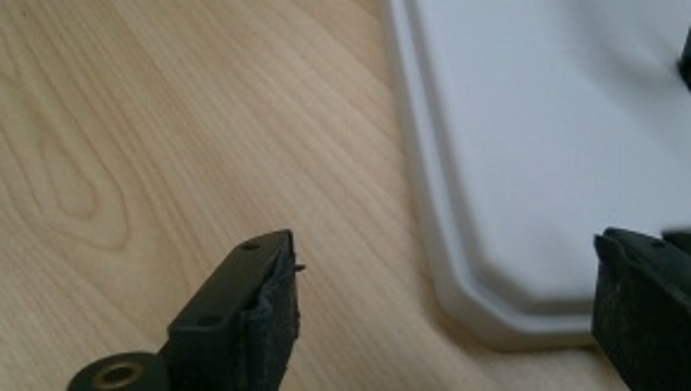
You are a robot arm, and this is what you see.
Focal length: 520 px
Can you tell how far the spot at 234,115 is from the camera? A rough figure will do. Write numbers in words.
Answer: seventeen centimetres
So how far away from us is the spot at 175,87 in this picture? A rough figure will do. Write numbers in words.
Answer: eighteen centimetres
does the spot at 156,382 sit further than 3.1 centimetres away from the lens
Answer: yes
I'd like the distance from the camera to the spot at 403,306. A rough figure will do. Write numbers in words.
Answer: fifteen centimetres
Distance between the spot at 403,306 and the spot at 175,87 please
A rough figure will do. Write numbers in words.
Answer: ten centimetres
